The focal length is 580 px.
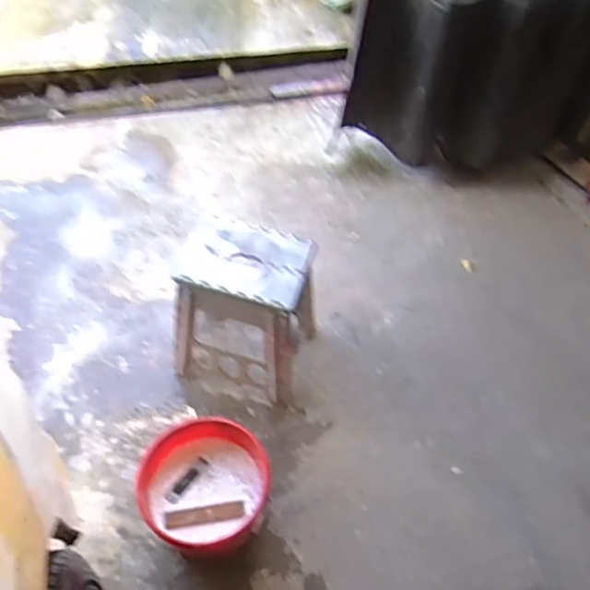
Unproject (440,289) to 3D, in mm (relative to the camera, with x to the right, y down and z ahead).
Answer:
(467, -19, 1868)

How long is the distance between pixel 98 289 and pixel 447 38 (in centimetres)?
133.9

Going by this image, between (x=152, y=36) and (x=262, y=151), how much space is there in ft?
2.71

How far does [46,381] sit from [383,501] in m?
0.95

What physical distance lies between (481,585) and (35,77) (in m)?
2.45

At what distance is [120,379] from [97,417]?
11.8 centimetres

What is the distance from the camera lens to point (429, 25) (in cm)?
183.1

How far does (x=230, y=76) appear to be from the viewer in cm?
253.9

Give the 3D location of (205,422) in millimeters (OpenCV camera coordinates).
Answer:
(-201, 285, 1297)

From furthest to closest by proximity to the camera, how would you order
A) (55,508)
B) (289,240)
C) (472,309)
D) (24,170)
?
(24,170) → (472,309) → (289,240) → (55,508)

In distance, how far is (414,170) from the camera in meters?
2.18

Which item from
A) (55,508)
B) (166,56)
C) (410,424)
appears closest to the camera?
(55,508)

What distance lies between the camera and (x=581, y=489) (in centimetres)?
152.5

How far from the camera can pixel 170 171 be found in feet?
7.08

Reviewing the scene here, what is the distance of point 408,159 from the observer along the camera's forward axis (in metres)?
2.17

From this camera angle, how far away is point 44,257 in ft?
6.07

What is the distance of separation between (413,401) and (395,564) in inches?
17.17

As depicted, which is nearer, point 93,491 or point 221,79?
point 93,491

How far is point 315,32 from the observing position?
2.60m

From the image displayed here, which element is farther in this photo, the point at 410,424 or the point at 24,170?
the point at 24,170

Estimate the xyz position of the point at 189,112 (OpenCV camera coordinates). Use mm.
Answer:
(-422, -731, 2320)

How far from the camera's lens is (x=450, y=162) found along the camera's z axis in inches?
87.75

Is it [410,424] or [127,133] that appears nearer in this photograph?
[410,424]
